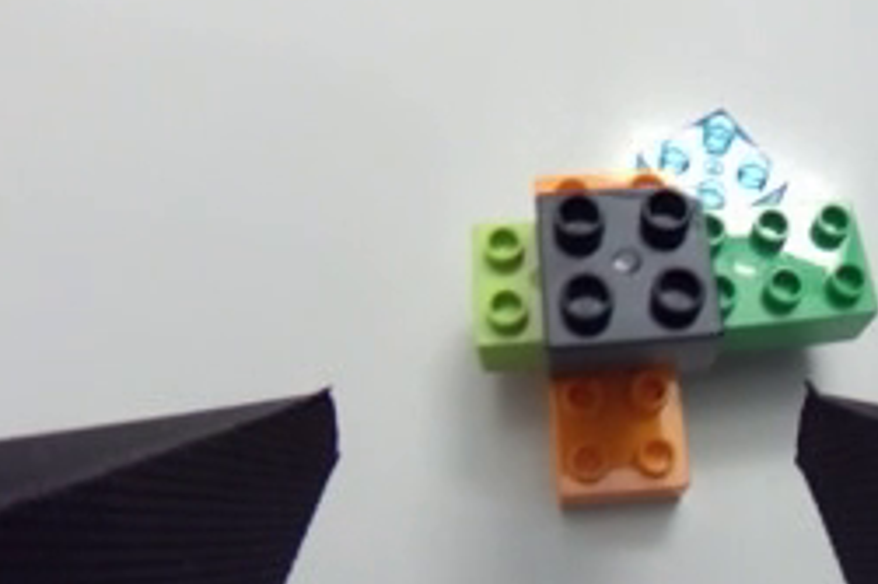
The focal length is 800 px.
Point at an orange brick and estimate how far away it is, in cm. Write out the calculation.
Location: (617, 410)
Edges: (553, 442), (682, 431)
Span in pixels = sqrt((682 - 553)^2 + (442 - 431)^2) = 129 px
Physical span ≈ 3.1 cm
Depth = focal length * physical span / span in pixels = 800 * 3.1 / 129 = 19.2 cm
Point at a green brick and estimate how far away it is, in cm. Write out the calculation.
Location: (508, 298)
Edges: (508, 222), (508, 368)
Span in pixels = 368 - 222 = 146 px
Physical span ≈ 3.5 cm
Depth = focal length * physical span / span in pixels = 800 * 3.5 / 146 = 19.2 cm
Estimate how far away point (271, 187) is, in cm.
24.1
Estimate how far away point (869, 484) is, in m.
0.092
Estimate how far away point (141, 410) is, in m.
0.203
